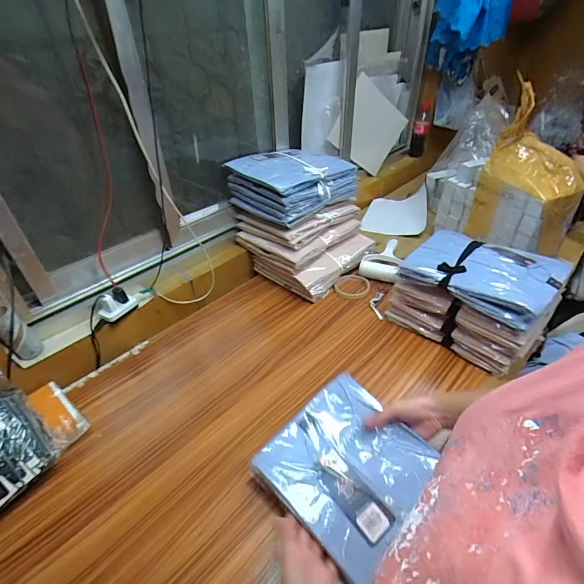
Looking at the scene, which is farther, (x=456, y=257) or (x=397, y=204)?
(x=397, y=204)

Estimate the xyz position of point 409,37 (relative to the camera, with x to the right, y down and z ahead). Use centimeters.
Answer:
(42.3, -91.4, 126.8)

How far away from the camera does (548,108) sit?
1.49 m

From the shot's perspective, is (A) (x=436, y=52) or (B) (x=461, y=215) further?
(A) (x=436, y=52)

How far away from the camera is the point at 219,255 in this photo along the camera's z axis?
2.969ft

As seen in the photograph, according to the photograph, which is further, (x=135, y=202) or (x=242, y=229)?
(x=135, y=202)

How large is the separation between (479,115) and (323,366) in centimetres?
76.9

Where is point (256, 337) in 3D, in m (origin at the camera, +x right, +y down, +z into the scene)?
(-0.080, 0.100, 0.783)

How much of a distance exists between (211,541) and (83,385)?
39.3 cm

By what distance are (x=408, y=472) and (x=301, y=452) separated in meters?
0.15

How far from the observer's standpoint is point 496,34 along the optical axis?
1081 millimetres

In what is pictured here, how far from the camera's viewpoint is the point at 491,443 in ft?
0.84

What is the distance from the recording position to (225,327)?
808mm

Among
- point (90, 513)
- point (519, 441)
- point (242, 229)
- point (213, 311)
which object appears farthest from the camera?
point (242, 229)

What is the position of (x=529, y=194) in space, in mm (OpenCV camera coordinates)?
(528, -216, 785)

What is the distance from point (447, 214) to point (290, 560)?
909 millimetres

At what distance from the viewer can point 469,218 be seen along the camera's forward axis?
3.141ft

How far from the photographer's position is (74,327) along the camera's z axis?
70.8 centimetres

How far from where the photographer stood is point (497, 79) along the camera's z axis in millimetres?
1581

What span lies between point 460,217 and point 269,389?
70.9cm

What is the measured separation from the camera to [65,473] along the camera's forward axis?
0.56 meters

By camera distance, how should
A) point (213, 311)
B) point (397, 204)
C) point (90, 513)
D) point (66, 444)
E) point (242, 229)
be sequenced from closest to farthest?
point (90, 513) → point (66, 444) → point (213, 311) → point (242, 229) → point (397, 204)

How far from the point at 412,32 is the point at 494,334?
119.6 centimetres
